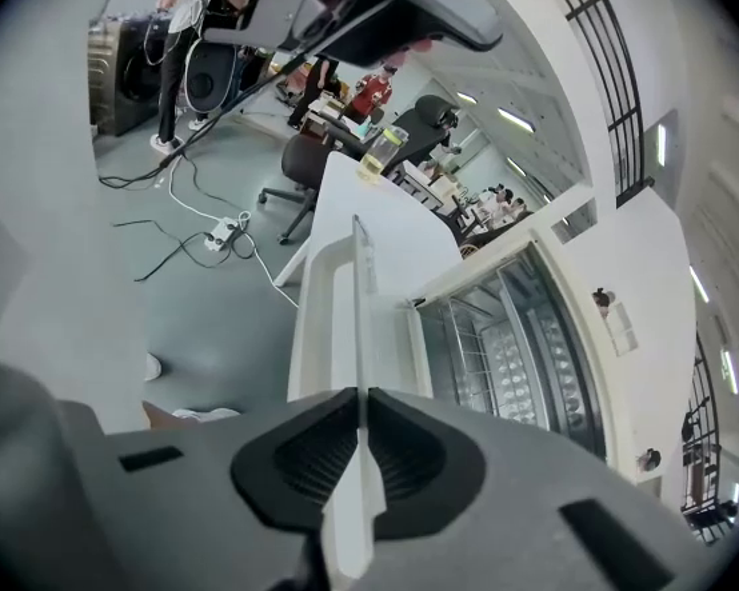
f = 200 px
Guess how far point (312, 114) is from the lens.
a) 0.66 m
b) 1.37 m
b
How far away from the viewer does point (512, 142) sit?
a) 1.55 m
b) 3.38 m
b
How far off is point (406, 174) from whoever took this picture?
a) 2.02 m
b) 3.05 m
a
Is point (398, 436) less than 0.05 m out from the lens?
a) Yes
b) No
b
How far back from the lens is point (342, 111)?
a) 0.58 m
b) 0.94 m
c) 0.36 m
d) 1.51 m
d
